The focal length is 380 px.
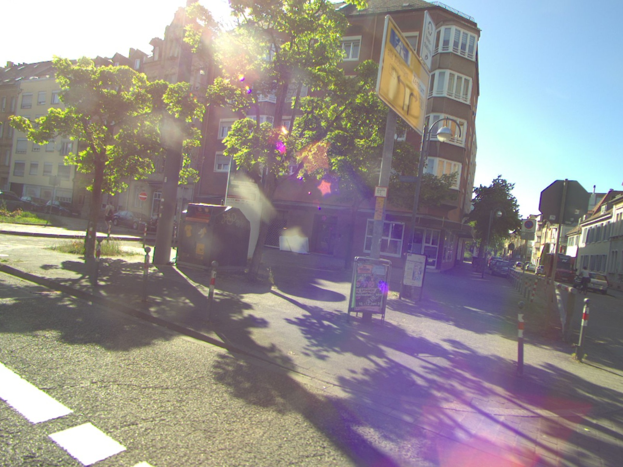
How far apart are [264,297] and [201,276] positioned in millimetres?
2357

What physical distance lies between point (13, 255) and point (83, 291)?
187 inches

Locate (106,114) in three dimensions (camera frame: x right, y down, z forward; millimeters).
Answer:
(-5410, -3035, 10688)

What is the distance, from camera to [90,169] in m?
12.9

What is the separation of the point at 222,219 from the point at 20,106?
55317 millimetres

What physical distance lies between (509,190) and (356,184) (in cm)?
3126

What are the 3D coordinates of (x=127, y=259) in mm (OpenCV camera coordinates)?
(-5498, 770, 11949)

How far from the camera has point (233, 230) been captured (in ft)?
36.3

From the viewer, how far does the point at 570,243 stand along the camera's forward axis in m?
54.8

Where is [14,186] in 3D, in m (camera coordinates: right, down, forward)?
(-37.76, -5.68, 51.83)

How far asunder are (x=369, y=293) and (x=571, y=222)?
4.51 m

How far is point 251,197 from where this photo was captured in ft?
46.1

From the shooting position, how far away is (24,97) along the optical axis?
168 ft

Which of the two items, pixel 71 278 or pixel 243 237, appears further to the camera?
pixel 243 237

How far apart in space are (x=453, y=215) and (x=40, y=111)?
4960 cm

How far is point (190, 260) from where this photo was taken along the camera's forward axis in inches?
420

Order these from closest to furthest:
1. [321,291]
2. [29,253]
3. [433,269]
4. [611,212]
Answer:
1. [321,291]
2. [29,253]
3. [433,269]
4. [611,212]

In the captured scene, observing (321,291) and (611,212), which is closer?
(321,291)

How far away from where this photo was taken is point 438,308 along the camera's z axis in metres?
10.0

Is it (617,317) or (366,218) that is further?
(366,218)

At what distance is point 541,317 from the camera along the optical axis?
10797 millimetres

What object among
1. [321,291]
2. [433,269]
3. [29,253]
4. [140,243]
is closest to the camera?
[321,291]

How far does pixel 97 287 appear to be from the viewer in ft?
24.9
